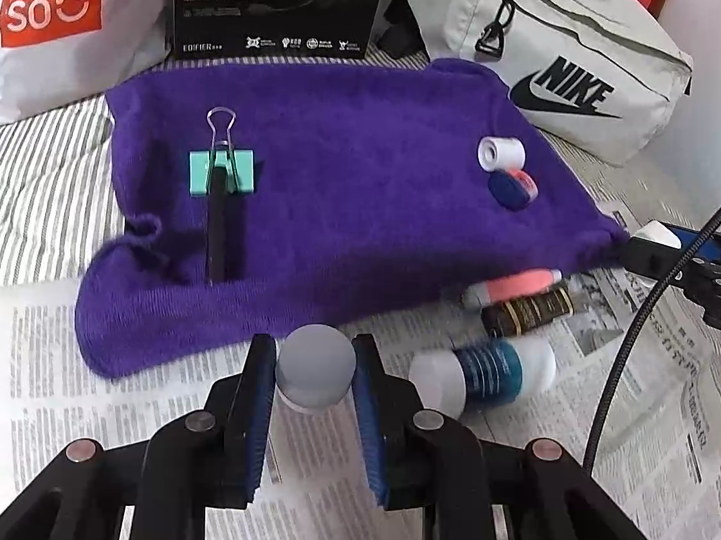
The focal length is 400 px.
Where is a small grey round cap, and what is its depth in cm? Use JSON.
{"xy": [316, 368], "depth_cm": 10.4}
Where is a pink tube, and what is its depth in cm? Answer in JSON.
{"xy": [514, 285], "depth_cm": 22.8}
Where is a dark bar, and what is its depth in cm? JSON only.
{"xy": [527, 314], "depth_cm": 22.1}
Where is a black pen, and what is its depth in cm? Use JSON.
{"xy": [219, 236], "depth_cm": 20.3}
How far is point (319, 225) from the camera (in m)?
0.24
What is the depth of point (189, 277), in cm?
20.9
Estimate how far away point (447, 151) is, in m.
0.32
